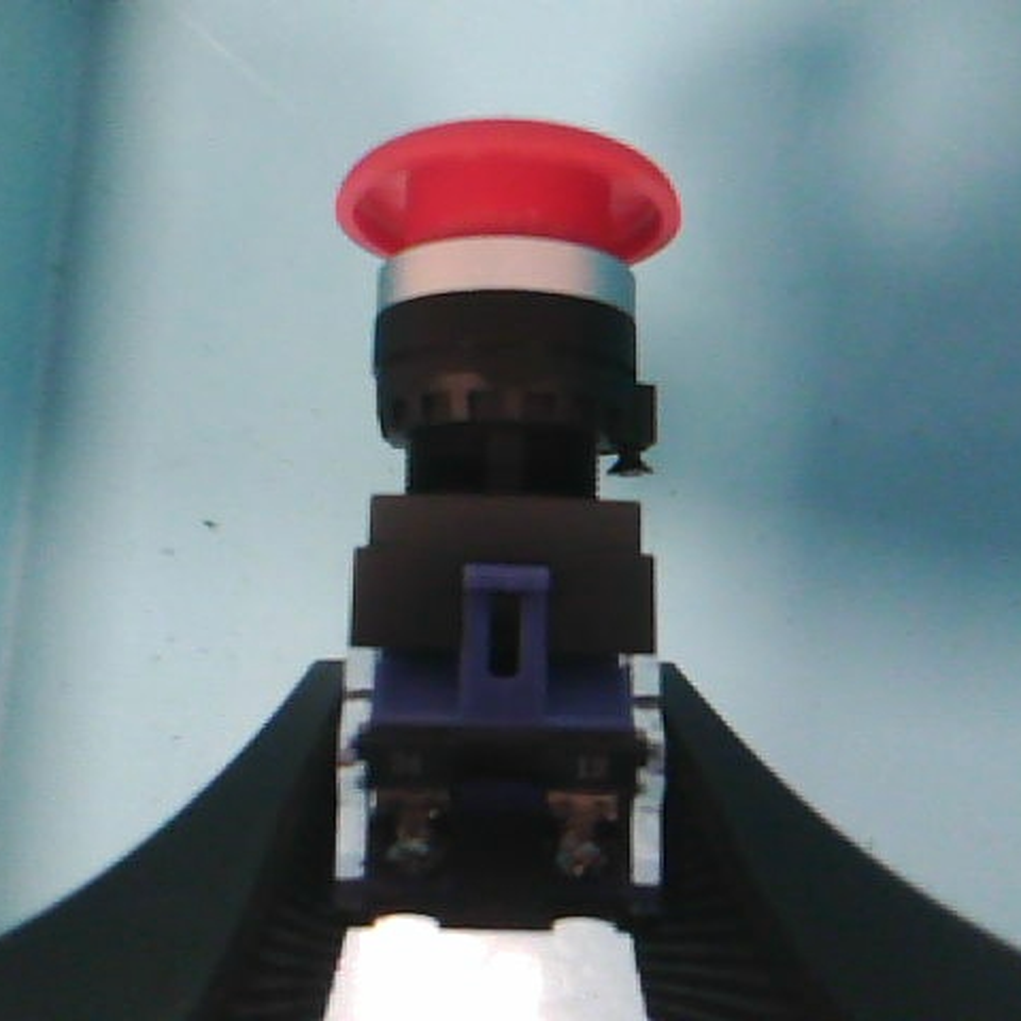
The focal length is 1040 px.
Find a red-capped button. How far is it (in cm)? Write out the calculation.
Pixel: (462, 179)
Edges: (344, 184), (673, 192)
Size in pixels = √((673 - 344)² + (192 - 184)²) = 329 px
Actual size ≈ 3.5 cm
Distance from the camera = focal length · actual size / size in pixels = 1040 · 3.5 / 329 = 11.1 cm
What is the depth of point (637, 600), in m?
0.101
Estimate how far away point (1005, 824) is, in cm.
19.4
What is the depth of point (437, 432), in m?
0.110
